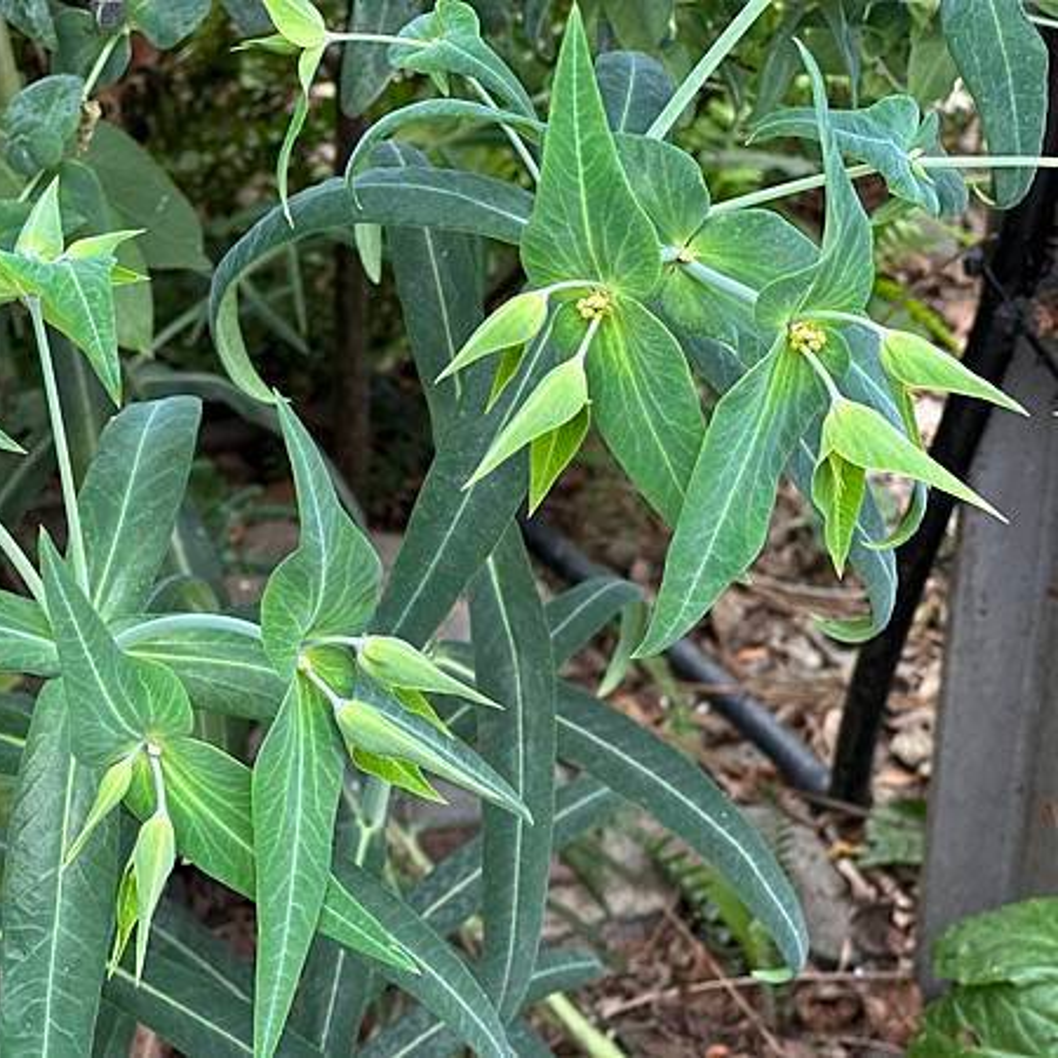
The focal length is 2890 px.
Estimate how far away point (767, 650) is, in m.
1.248
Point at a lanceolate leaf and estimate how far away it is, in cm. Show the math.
Position in the image: (518, 762)
Edges: (513, 527), (513, 1012)
Apparent size = 1012 − 527 = 485 px
Actual size ≈ 12.5 cm
Depth = focal length × actual size / apparent size = 2890 × 12.5 / 485 = 74.5 cm
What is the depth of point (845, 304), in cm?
59.2
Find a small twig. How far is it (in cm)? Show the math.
Position in the image: (751, 983)
Edges: (605, 1007), (908, 972)
Apparent size = √((908 − 605)² + (1007 − 972)²) = 305 px
Actual size ≈ 11.3 cm
Depth = focal length × actual size / apparent size = 2890 × 11.3 / 305 = 107.1 cm
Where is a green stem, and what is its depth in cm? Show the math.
Position in the image: (59, 443)
Edges: (31, 295), (85, 588)
Apparent size = √((85 − 31)² + (588 − 295)²) = 298 px
Actual size ≈ 6.8 cm
Depth = focal length × actual size / apparent size = 2890 × 6.8 / 298 = 65.9 cm
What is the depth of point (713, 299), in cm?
61.9
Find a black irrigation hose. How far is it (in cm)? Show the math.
Position in the image: (699, 673)
Edges: (523, 523), (826, 786)
Apparent size = √((826 − 523)² + (786 − 523)²) = 401 px
Actual size ≈ 16.3 cm
Depth = focal length × actual size / apparent size = 2890 × 16.3 / 401 = 117.5 cm
